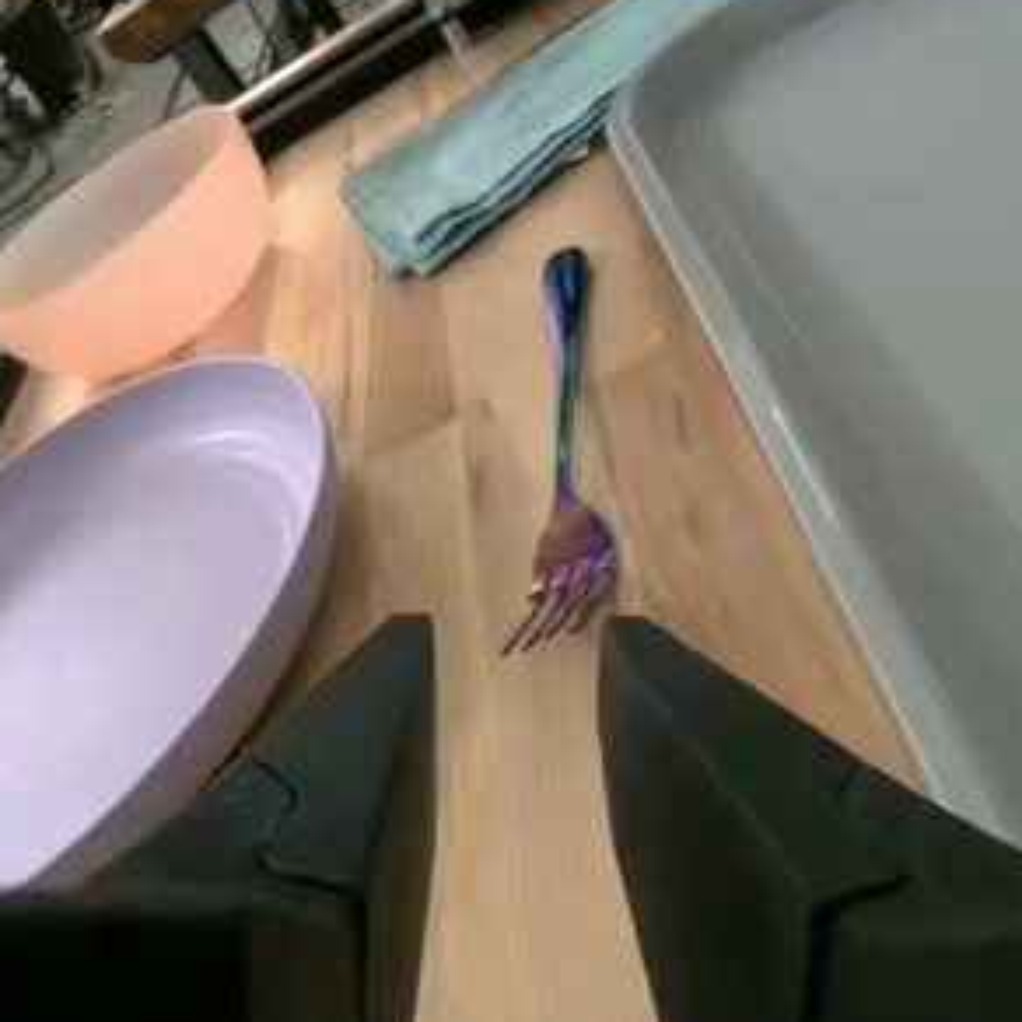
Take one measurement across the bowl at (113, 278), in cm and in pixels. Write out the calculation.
Physical size ≈ 15.4 cm
Edge pixels: (9, 349), (260, 170)
Apparent size = √((260 - 9)² + (349 - 170)²) = 308 px
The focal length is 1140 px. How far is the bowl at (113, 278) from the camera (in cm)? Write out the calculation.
Distance from the camera = focal length · physical size / apparent size = 1140 · 15.4 / 308 = 57.0 cm
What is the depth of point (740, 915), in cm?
7.1
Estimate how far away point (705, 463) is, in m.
0.30
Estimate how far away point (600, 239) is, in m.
0.41
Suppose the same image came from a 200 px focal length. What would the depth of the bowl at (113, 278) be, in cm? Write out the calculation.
Distance from the camera = focal length · physical size / apparent size = 200 · 15.4 / 308 = 10.0 cm
